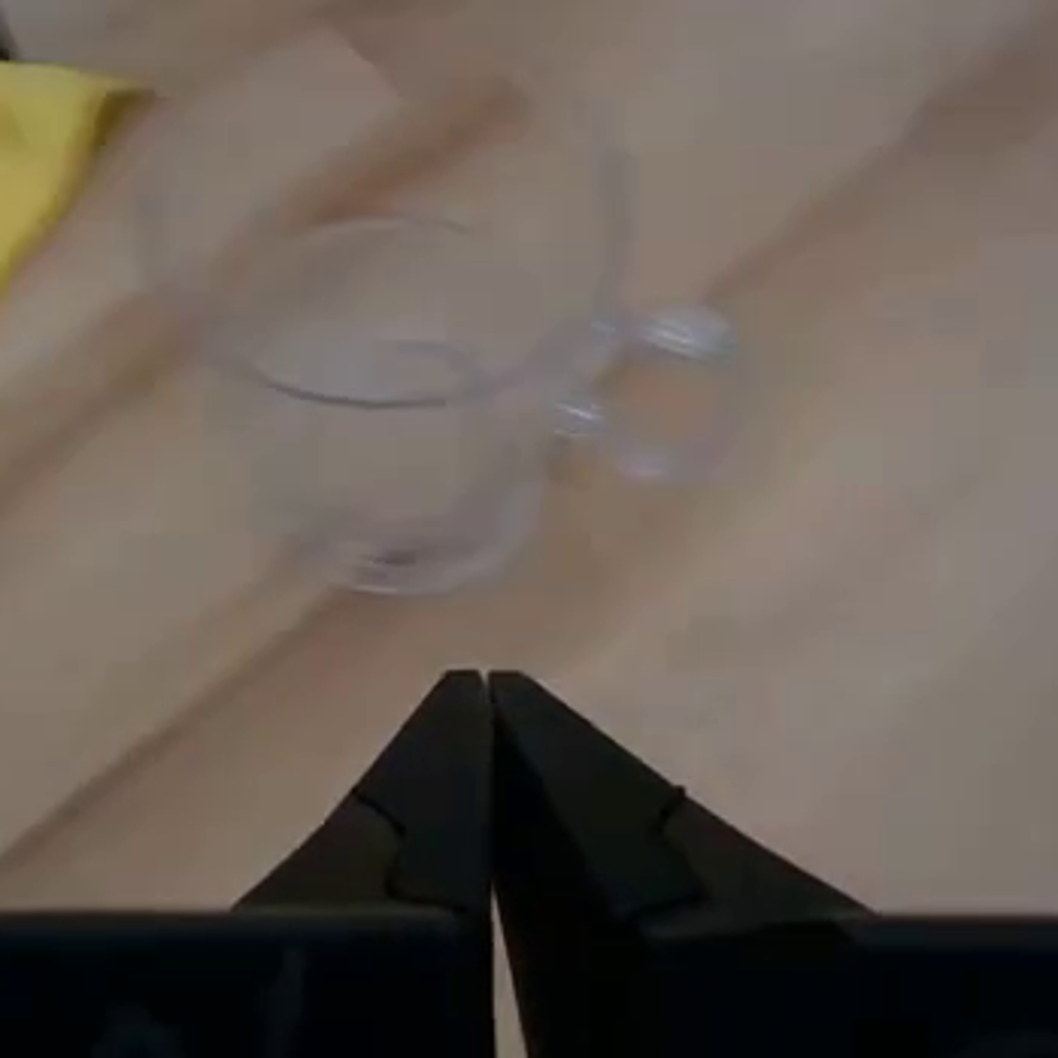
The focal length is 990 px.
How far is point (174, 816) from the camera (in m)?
0.195
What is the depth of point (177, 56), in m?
0.253
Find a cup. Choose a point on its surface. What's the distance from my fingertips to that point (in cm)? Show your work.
Where the fingertips would meet: at (494, 727), depth ≈ 11.0 cm
Cup: at (386, 244), depth ≈ 23.8 cm
Forward = object depth - fingertip depth = 23.8 - 11.0 = 12.8 cm
Right of the fingertips ≈ -1.4 cm
Down from the fingertips ≈ -9.5 cm
Straight-line distance = √(forward² + right² + down²) = √(12.8² + (-1.4)² + (-9.5)²) = 16.0 cm
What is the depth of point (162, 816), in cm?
19.5
